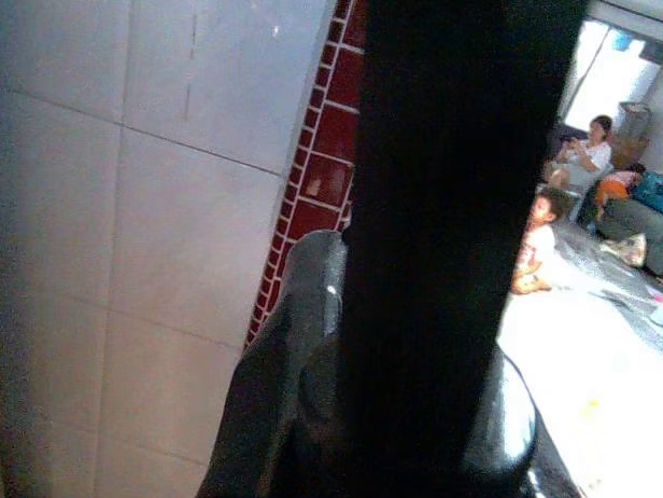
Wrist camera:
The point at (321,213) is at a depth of 0.452m.
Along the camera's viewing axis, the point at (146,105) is 0.425m out.
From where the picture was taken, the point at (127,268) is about 0.513m away.
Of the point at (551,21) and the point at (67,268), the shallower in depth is the point at (551,21).
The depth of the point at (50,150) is 0.457m.
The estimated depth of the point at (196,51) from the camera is 0.398m.
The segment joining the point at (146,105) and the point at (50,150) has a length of 0.124m.
